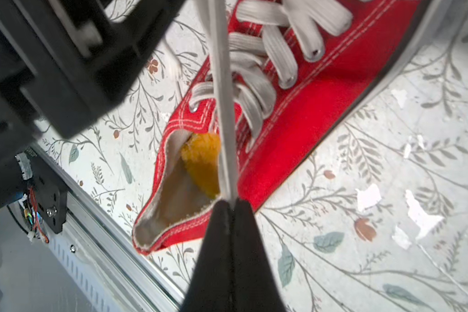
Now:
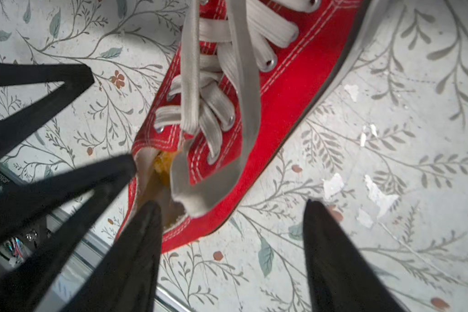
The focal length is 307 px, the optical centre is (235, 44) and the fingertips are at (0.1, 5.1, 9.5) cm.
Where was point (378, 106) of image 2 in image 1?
[428, 115]
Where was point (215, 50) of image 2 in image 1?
[260, 32]
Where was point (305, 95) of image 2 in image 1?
[348, 94]
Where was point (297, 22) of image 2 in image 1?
[352, 9]
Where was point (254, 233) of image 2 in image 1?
[275, 239]
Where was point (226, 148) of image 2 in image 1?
[261, 138]
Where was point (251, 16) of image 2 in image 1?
out of view
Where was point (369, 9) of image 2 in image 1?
[432, 3]
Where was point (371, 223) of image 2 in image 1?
[408, 244]
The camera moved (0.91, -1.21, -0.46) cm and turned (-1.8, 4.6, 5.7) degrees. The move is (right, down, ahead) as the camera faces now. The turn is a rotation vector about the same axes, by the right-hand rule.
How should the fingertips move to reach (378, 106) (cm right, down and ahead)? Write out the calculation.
Same point in image 1: (428, 115)
Lens distortion: small
With the camera's turn undone = (428, 115) rotated by (1.8, -4.6, -5.7) degrees = (399, 85)
Shift in x = 399 - 378 = 21 px
Pixels from centre = 399 - 235 = 164 px
Depth = (focal length · move right - pixels from centre · move ahead) / shift = (307 · 0.91 - 164 · (-0.46)) / 21 = (279.37 - (-75.44)) / 21 = 354.81 / 21 = 16.9 cm
Right of the camera ≈ 7.9 cm
Down from the camera ≈ 3.2 cm
From the fingertips = (right, down, depth) - fingertips = (7.9, 3.2, 16.9) - (0.1, 5.1, 9.5) = (7.8, -1.9, 7.4) cm
Is that point where the fingertips would close? no
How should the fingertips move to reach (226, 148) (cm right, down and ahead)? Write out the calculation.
Same point in image 1: (261, 138)
Lens distortion: small
With the camera's turn undone = (261, 138) rotated by (1.8, -4.6, -5.7) degrees = (245, 125)
Shift in y = 125 - 148 = -23 px
Pixels from centre = 125 - 44 = 81 px
Depth = (focal length · move down - pixels from centre · move ahead) / shift = (307 · (-1.21) - 81 · (-0.46)) / (-23) = (-371.47 - (-37.26)) / (-23) = -334.21 / (-23) = 14.5 cm
Right of the camera ≈ -0.4 cm
Down from the camera ≈ 4.6 cm
From the fingertips = (right, down, depth) - fingertips = (-0.4, 4.6, 14.5) - (0.1, 5.1, 9.5) = (-0.5, -0.5, 5.0) cm
Is that point where the fingertips would close? no
